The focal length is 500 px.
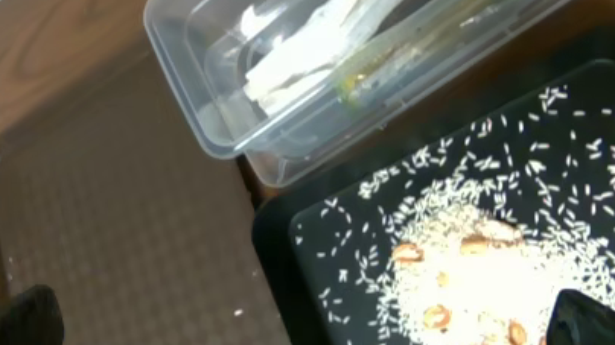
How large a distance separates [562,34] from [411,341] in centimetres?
22.0

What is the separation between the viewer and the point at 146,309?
41.3 cm

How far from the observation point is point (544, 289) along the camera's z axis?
0.300 meters

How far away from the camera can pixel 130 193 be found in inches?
17.13

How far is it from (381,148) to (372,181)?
25 mm

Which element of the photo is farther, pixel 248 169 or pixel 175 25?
pixel 248 169

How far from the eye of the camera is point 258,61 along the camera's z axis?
1.234 feet

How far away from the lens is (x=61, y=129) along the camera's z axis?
479 millimetres

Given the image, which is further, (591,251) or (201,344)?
(201,344)

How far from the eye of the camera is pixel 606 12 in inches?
12.02

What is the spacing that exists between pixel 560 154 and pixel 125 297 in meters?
0.353

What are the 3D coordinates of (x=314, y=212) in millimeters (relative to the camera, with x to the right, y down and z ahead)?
(5, 29, 365)

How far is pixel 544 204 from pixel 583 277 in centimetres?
4.7

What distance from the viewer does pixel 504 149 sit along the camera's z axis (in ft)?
1.046

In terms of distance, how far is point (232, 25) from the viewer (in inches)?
14.72

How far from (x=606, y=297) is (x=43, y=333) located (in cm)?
29.9

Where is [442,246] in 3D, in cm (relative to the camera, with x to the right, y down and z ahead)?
(8.7, 4.8, 32.5)

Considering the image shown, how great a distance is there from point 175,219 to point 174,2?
178mm

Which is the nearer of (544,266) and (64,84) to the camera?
(544,266)

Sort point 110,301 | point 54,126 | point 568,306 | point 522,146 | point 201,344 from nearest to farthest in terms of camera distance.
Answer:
point 568,306, point 522,146, point 201,344, point 110,301, point 54,126

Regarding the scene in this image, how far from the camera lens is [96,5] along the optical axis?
484 mm

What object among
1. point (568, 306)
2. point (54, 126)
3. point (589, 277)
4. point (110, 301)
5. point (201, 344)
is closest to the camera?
point (568, 306)

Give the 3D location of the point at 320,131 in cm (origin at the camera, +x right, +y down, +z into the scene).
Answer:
(0.9, -2.9, 34.9)
